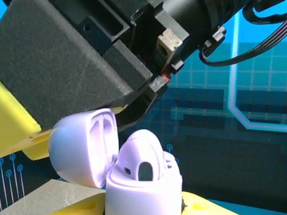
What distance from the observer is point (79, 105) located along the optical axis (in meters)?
0.09

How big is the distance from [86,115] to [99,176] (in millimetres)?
18

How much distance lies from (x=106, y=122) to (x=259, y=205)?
0.69 meters

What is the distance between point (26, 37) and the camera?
0.09 metres

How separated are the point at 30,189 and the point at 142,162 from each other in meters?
0.76

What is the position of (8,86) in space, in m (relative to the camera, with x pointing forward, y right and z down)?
(0.090, -0.048, -0.008)

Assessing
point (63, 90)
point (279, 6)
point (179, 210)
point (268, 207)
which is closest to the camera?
point (179, 210)

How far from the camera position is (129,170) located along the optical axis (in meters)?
0.07

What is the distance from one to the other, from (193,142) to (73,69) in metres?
0.62

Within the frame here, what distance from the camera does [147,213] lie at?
65 mm

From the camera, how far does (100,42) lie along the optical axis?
10.1 centimetres

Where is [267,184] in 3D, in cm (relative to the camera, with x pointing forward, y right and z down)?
(63.7, 31.0, 19.6)

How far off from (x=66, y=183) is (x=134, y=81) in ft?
2.48

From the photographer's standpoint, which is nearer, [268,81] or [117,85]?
[117,85]

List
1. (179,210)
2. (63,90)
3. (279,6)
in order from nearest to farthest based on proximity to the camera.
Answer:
(179,210) < (63,90) < (279,6)

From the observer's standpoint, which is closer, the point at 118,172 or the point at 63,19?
the point at 118,172

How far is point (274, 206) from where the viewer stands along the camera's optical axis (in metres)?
0.64

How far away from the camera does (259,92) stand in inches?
23.85

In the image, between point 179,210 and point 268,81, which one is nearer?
point 179,210

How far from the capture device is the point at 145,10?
10.9 cm

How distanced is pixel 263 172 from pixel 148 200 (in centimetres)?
65.7

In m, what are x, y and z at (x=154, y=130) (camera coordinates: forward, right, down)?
(0.721, 0.031, 0.064)

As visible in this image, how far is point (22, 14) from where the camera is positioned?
0.09m
